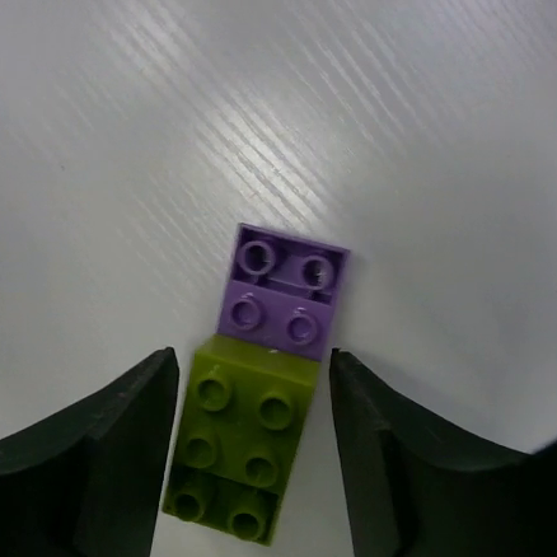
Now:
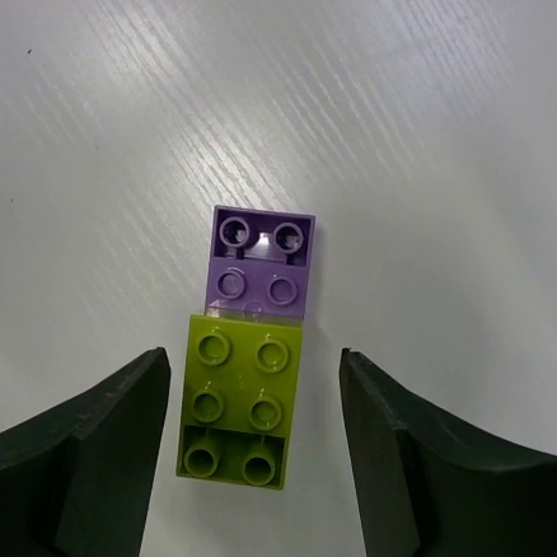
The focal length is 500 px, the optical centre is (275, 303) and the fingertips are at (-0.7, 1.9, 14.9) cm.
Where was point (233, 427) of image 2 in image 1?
[226, 475]
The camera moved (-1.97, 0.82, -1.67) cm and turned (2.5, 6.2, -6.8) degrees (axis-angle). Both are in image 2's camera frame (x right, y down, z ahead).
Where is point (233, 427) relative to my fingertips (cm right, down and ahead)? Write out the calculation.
Match in image 1: (226, 475)
Lens distortion: small
With the camera's turn undone = (226, 475) rotated by (-2.5, -6.2, 6.8) degrees = (147, 493)
Shift in x = 147 − 233 = -86 px
Pixels from centre = 147 − 275 = -128 px
Depth = (focal length × move right − pixels from centre × move ahead) ÷ shift = (500 × (-1.97) − (-128) × (-1.67)) ÷ (-86) = (-985 − 213.76) ÷ (-86) = -1198.76 ÷ (-86) = 13.9 cm
Right of the camera = (x − centre x) × depth ÷ focal length = (233 − 275) × 13.9 ÷ 500 = -1.2 cm
Down from the camera = (y − centre y) × depth ÷ focal length = (427 − 303) × 13.9 ÷ 500 = 3.4 cm
From the fingertips = (right, down, depth) − fingertips = (-1.2, 3.4, 13.9) − (-0.7, 1.9, 14.9) = (-0.5, 1.5, -1.0) cm
Is that point where the fingertips would close? yes
